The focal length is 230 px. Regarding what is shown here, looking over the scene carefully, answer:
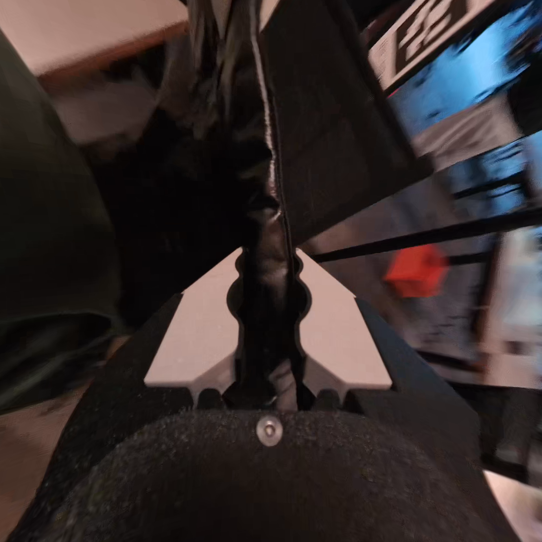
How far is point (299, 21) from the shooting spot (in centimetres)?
39.4

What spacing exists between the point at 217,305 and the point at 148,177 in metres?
0.275

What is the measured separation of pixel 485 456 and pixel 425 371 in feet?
3.415

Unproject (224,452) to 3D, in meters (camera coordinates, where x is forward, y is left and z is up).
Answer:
(0.046, 0.009, -0.037)

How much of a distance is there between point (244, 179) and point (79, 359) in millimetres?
271

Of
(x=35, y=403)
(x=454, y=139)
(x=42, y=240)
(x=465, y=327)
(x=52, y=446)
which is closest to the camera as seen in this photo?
(x=42, y=240)

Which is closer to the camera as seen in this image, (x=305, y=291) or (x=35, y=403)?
(x=305, y=291)

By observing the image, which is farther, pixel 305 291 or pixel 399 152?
pixel 399 152

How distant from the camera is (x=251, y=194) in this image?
0.408ft

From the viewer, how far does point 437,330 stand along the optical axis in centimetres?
233.6

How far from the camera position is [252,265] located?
12.3 centimetres

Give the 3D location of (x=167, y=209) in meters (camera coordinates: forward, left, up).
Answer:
(0.283, 0.129, 0.076)

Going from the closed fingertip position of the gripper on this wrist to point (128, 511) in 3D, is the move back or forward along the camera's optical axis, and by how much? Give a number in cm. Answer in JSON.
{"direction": "back", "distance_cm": 11.4}

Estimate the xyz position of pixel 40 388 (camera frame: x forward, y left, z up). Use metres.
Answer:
(0.223, 0.227, -0.115)

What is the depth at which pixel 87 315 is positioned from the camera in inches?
7.57

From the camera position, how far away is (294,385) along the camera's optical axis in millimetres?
120

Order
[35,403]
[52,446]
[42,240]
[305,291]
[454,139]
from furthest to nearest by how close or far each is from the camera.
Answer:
[454,139]
[52,446]
[35,403]
[42,240]
[305,291]

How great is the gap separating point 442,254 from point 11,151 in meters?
3.254

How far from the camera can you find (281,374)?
120mm

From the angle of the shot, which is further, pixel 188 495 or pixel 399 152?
pixel 399 152

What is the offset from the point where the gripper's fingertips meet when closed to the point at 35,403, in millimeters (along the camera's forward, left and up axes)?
(90, 251, -155)

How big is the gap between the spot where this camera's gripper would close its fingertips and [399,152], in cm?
42.5

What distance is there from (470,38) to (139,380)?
6024mm

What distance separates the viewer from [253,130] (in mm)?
121

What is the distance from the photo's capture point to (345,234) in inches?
71.85

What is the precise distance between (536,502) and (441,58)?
183.61 inches

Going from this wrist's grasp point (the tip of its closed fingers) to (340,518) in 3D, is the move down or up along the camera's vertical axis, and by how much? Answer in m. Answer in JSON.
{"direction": "down", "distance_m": 0.056}
